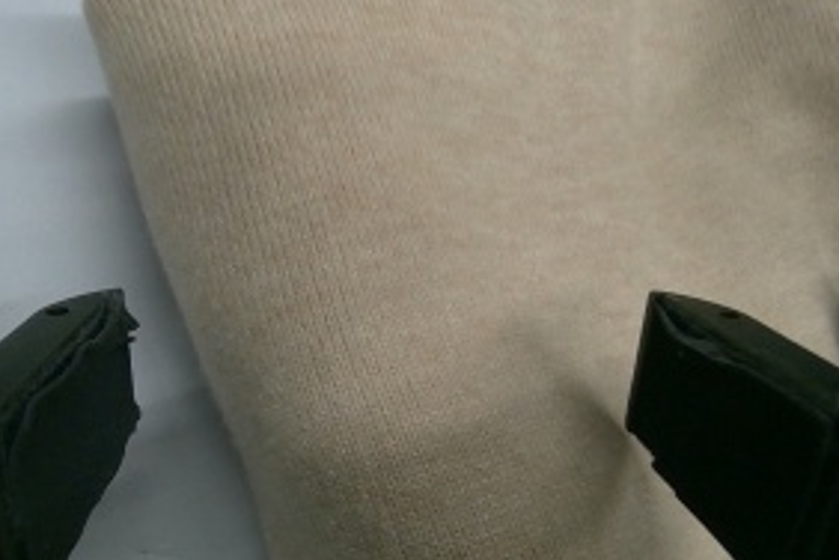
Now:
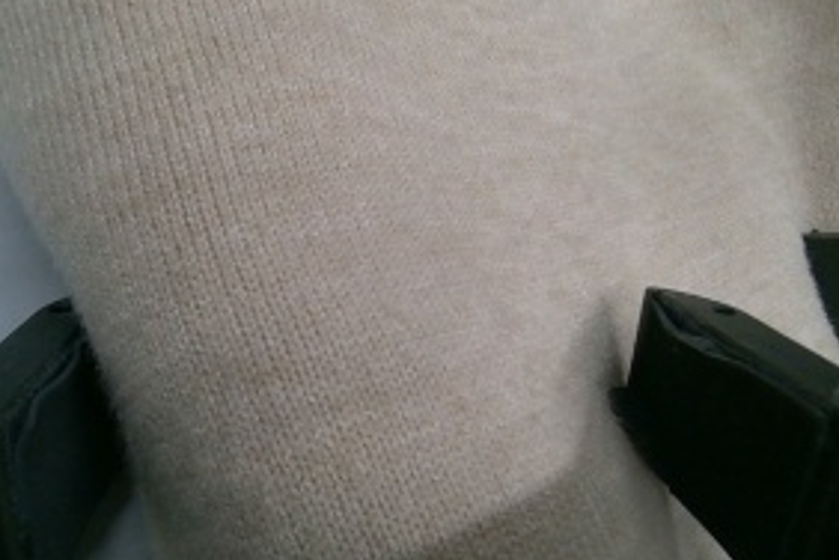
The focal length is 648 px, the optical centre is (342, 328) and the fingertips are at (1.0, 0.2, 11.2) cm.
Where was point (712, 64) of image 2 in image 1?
[736, 154]
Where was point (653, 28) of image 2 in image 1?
[678, 132]
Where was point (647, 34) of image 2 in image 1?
[672, 138]
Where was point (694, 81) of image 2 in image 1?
[715, 176]
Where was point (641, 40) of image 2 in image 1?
[666, 144]
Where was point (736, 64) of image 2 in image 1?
[759, 153]
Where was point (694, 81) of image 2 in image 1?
[715, 176]
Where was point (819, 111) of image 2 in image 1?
[830, 193]
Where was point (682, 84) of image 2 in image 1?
[703, 181]
